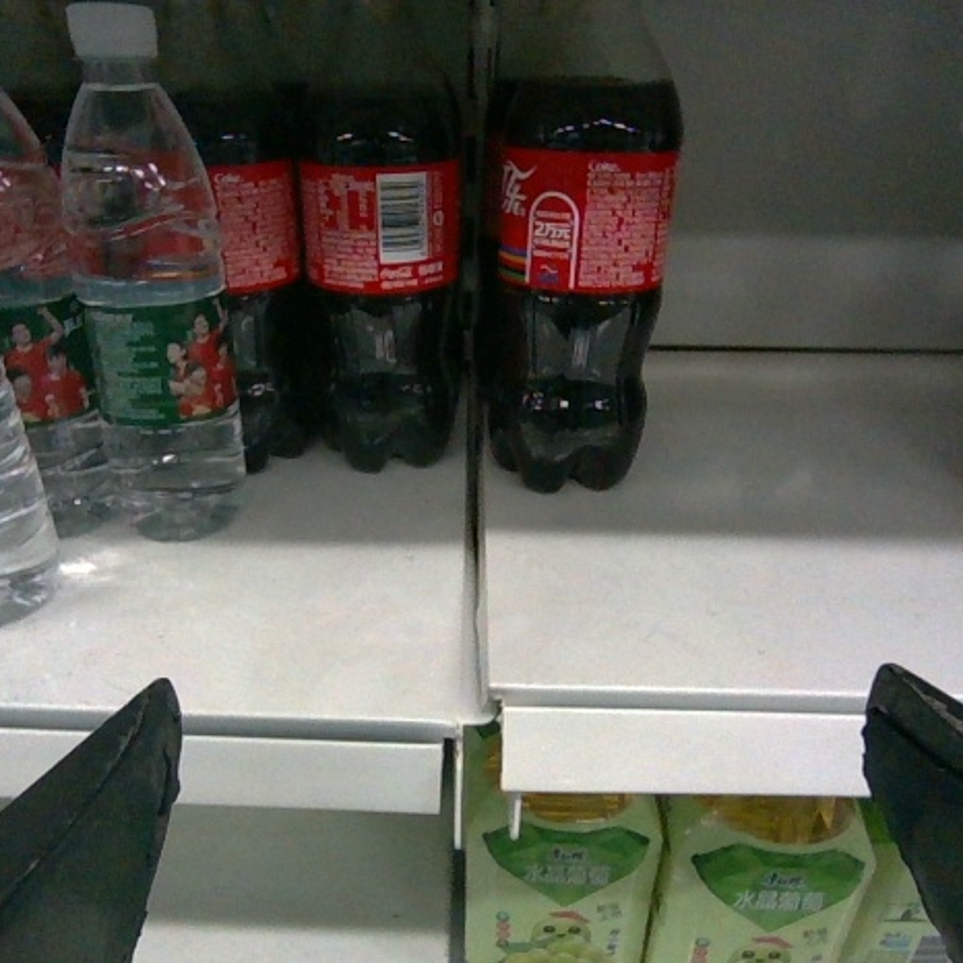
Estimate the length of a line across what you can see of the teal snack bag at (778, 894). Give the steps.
Actual size: about 10.3 cm
Opposite edges: (658, 894), (862, 894)
Size in pixels = 862 - 658 = 204 px
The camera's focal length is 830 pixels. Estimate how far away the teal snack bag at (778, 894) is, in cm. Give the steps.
Depth = focal length * actual size / size in pixels = 830 * 10.3 / 204 = 41.9 cm
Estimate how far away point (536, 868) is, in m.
0.395
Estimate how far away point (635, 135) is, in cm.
34.1
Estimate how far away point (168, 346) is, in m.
0.343
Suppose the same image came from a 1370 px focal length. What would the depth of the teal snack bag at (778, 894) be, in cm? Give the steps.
Depth = focal length * actual size / size in pixels = 1370 * 10.3 / 204 = 69.2 cm
